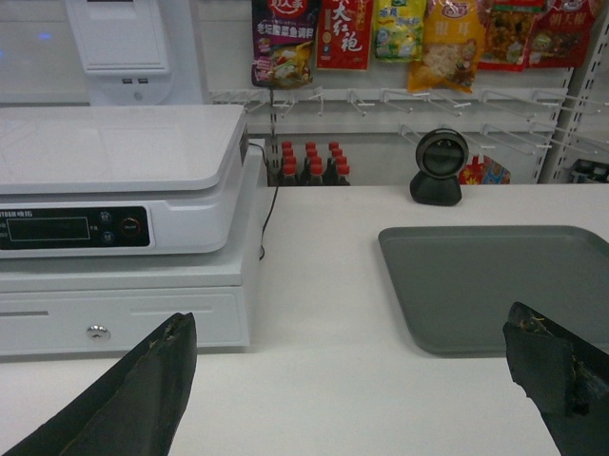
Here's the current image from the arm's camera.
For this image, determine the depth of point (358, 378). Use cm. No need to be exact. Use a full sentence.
From the lens, point (358, 378) is about 38 centimeters away.

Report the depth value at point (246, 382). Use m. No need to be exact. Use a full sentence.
From the viewpoint of this photo, point (246, 382) is 0.37 meters away.

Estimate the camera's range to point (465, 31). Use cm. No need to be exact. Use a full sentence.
Relative to the camera, point (465, 31) sits at a depth of 100 centimeters.

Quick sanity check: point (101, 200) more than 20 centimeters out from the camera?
yes

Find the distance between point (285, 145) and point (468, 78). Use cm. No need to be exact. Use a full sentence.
The vector from point (285, 145) to point (468, 78) has a length of 55 centimeters.

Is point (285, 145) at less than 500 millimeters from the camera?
no

